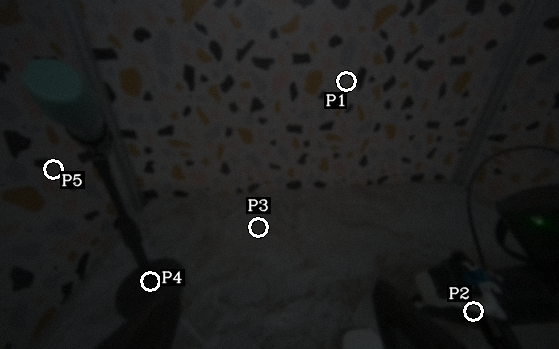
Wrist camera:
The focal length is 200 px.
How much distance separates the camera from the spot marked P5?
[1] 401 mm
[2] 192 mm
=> 1
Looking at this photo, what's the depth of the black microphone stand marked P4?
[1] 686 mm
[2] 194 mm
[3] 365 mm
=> 3
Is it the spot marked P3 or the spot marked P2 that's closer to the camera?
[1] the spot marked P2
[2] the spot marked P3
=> 1
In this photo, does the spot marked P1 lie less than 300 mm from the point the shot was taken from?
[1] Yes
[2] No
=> 2
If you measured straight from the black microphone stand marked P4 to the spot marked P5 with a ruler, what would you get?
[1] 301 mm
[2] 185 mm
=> 1
